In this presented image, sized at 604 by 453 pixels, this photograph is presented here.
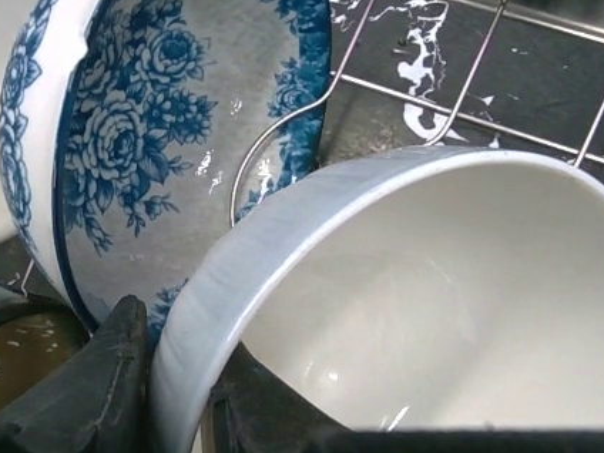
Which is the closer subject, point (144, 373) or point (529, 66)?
point (144, 373)

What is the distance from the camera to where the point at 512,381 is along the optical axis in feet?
0.57

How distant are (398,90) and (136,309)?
162mm

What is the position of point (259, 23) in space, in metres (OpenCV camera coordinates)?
(-0.013, -0.062, 0.190)

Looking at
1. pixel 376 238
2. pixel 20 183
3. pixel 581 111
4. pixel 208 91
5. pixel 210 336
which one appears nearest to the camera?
pixel 210 336

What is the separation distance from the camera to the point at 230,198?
209mm

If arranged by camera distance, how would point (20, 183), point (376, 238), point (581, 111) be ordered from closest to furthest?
point (20, 183), point (376, 238), point (581, 111)

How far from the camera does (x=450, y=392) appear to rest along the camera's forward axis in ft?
0.59

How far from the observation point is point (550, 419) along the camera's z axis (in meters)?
0.17

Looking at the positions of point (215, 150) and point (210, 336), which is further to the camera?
point (215, 150)

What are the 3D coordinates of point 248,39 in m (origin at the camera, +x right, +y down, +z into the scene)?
(-0.017, -0.058, 0.192)

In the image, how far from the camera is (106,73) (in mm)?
166

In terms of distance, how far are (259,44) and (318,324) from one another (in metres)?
0.09

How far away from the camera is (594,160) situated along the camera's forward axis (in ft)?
0.82

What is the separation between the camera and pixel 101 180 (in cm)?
17.7

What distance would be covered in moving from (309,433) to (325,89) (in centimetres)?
15.0

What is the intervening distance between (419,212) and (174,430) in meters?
0.09

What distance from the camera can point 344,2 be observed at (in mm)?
264

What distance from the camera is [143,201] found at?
0.19 m

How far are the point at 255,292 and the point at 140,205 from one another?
0.11 m

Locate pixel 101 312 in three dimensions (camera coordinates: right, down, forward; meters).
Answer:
(-0.054, 0.023, 0.161)

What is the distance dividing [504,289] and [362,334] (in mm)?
37

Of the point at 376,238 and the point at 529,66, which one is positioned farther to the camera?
the point at 529,66
